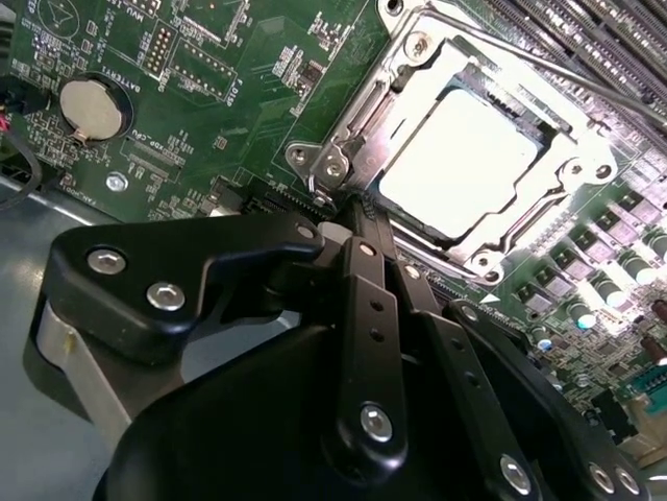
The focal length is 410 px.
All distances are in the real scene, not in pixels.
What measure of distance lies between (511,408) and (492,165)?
80mm

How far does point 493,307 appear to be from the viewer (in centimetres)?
18.2

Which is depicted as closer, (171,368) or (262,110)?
(171,368)

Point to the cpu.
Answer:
(459,161)

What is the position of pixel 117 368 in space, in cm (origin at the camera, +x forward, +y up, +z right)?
(7.0, -2.1, -3.7)

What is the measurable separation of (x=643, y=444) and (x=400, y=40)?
20.9 centimetres

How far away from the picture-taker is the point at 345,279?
10.2cm

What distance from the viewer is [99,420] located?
69 mm

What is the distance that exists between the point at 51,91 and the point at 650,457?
0.292 metres

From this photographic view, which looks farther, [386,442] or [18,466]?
[18,466]

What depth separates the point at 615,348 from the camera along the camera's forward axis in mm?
192

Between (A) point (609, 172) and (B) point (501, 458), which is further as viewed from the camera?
(A) point (609, 172)

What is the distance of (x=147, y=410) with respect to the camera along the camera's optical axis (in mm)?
62

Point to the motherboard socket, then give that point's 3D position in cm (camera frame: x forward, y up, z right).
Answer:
[344, 157], at (14.2, 3.1, 0.4)

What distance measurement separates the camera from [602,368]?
20.1cm

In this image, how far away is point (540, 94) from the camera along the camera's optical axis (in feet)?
0.435

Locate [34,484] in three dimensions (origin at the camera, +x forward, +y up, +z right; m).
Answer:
(0.241, -0.140, -0.175)

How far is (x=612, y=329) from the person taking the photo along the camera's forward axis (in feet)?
0.615

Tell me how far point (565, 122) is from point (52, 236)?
192 mm
